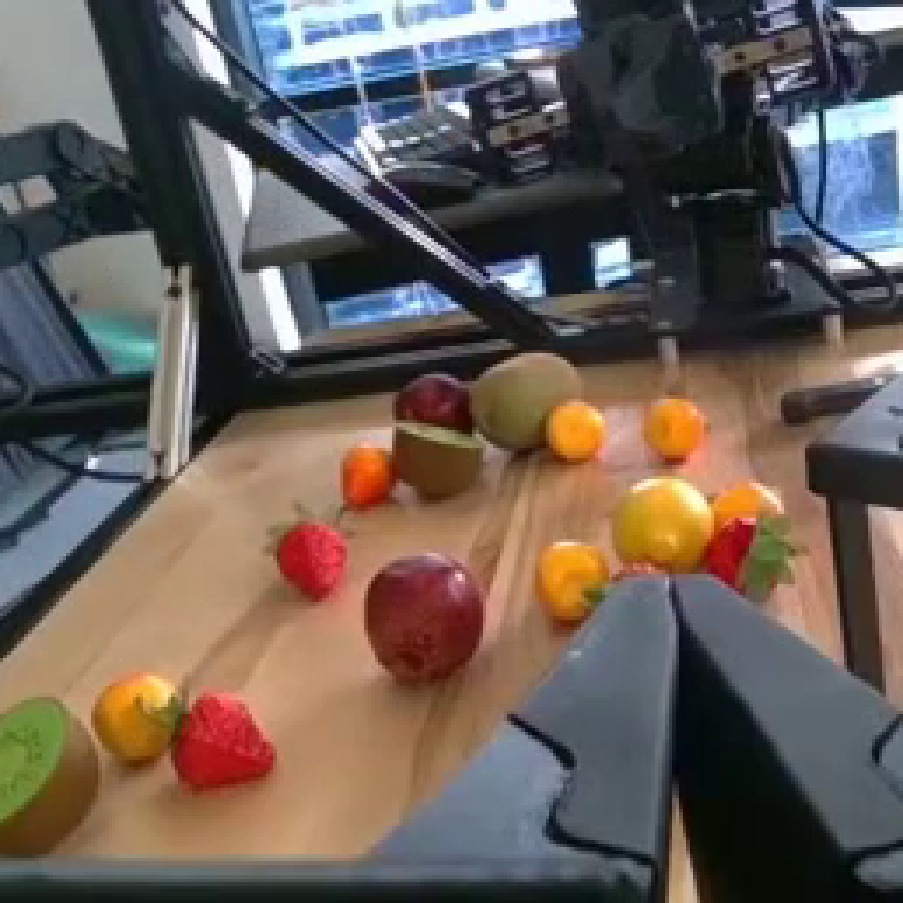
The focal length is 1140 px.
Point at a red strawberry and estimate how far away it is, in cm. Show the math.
Location: (222, 750)
Edge pixels: (208, 693), (230, 782)
Apparent span = √((230 − 208)² + (782 − 693)²) = 92 px
True span ≈ 3.1 cm
Depth = focal length × true span / apparent span = 1140 × 3.1 / 92 = 38.4 cm
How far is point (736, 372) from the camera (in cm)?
70.7
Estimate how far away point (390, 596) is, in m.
0.431
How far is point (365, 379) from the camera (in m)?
0.791
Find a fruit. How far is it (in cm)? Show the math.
Location: (425, 600)
Edge pixels: (423, 554), (423, 680)
Apparent span = 680 − 554 = 126 px
True span ≈ 4.8 cm
Depth = focal length × true span / apparent span = 1140 × 4.8 / 126 = 43.4 cm
